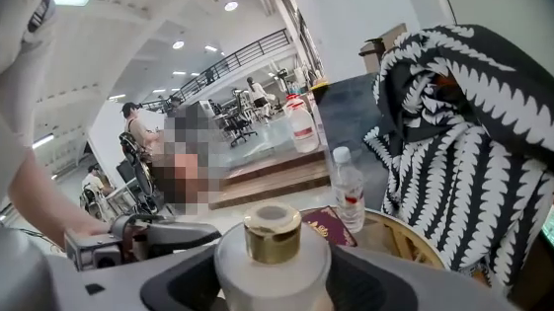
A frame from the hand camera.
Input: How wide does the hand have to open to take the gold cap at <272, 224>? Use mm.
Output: 25mm wide.
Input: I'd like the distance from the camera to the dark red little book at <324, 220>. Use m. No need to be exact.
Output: Roughly 0.38m from the viewpoint.
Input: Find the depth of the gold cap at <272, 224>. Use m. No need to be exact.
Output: Maybe 0.07m.
